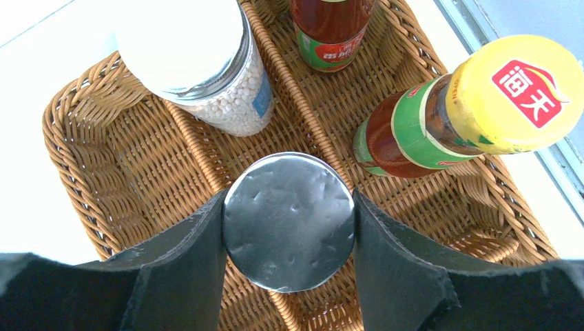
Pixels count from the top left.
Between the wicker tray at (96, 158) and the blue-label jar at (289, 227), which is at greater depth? That would be the wicker tray.
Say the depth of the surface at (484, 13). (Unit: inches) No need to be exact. Around 12 in.
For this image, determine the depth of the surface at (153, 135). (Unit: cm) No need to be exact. Roughly 28 cm from the viewpoint.
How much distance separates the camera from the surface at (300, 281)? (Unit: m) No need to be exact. It's roughly 0.12 m from the lens.
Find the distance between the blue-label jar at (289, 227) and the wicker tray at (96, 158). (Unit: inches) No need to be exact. The distance is about 9 in.
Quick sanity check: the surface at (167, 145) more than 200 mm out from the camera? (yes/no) yes
